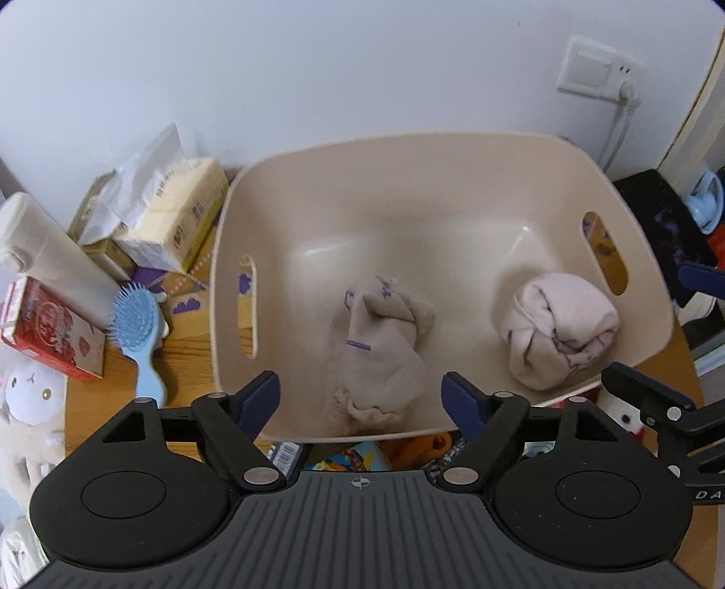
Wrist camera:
Taking depth into account, the blue hairbrush at <138, 331> and pixel <124, 230> are 10 cm apart.
The scene depth at the beige plastic basket at <408, 190> is 27 cm.
Measured in 3D, the distance from the beige plastic basket at <408, 190> to pixel <193, 254> is 22 cm.
